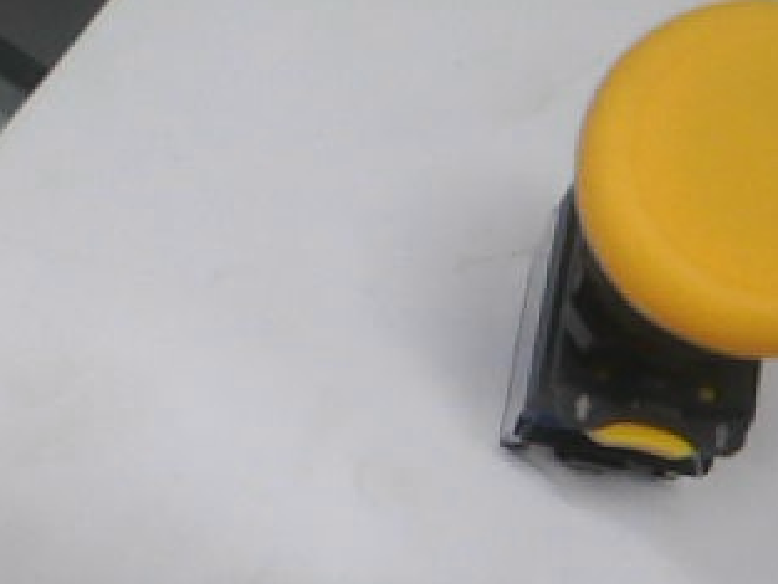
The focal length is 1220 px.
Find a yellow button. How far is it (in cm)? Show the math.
Location: (766, 160)
Edge pixels: (763, 1), (763, 356)
Size in the image = 356 - 1 = 355 px
Physical size: about 3.8 cm
Depth = focal length * physical size / size in the image = 1220 * 3.8 / 355 = 13.1 cm
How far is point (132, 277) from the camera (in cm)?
19.6
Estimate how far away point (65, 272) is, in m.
0.195
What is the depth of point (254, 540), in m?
0.189
